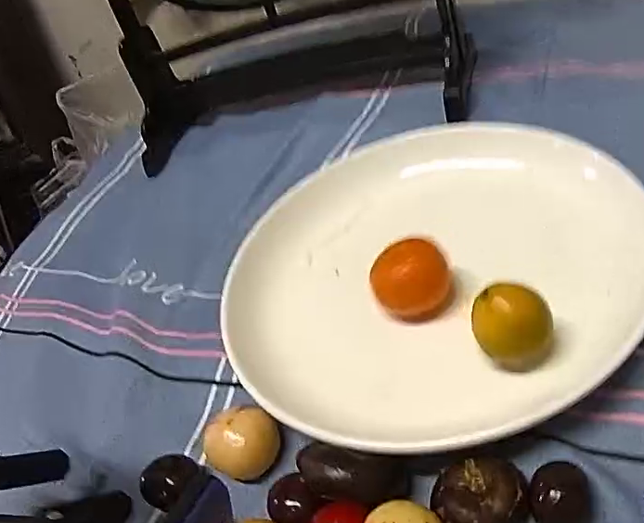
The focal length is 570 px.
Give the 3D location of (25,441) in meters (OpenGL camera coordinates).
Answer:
(-0.229, -0.124, -0.371)

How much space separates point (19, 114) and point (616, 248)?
5.497ft

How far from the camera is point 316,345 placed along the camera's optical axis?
0.329 metres

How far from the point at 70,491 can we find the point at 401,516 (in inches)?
9.22

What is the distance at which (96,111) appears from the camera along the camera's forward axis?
1239mm

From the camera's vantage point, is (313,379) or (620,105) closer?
(313,379)

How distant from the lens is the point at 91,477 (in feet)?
1.063

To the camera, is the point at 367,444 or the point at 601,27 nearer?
the point at 367,444

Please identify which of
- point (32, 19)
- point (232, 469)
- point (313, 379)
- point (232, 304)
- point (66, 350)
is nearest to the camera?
point (232, 469)

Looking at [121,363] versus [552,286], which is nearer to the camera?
[552,286]

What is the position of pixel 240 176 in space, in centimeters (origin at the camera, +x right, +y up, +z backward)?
(-7.6, 7.8, -52.0)

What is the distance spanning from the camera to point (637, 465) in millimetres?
209

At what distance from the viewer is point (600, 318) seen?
26.7 cm

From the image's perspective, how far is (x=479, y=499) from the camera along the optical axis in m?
0.213

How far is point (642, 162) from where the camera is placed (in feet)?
1.121

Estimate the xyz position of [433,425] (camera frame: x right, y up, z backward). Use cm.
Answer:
(5.2, -7.7, -25.8)

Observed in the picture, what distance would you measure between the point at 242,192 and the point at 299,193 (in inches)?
4.16

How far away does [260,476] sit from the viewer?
0.282 m

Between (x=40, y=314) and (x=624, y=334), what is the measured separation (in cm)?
47.1

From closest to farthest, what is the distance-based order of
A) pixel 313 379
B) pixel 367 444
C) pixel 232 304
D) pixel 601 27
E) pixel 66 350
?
pixel 367 444, pixel 313 379, pixel 232 304, pixel 66 350, pixel 601 27

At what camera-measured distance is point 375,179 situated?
411 mm

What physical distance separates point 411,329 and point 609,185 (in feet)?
0.493

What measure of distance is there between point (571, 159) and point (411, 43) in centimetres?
23.9
